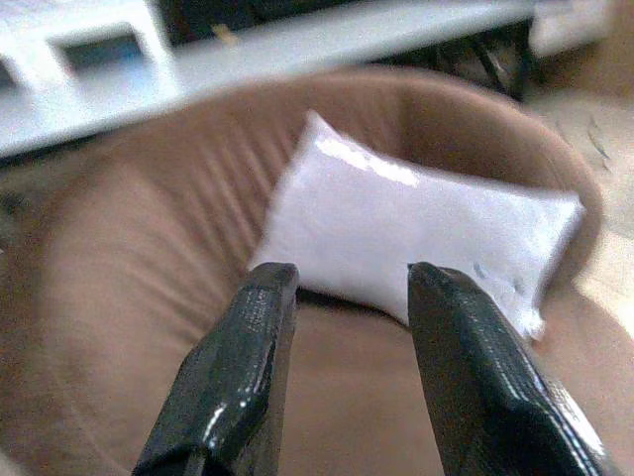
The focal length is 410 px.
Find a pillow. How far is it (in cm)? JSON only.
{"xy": [355, 213], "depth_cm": 56.6}
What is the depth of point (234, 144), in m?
0.640
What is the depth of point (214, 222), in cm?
61.5
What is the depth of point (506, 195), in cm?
54.1
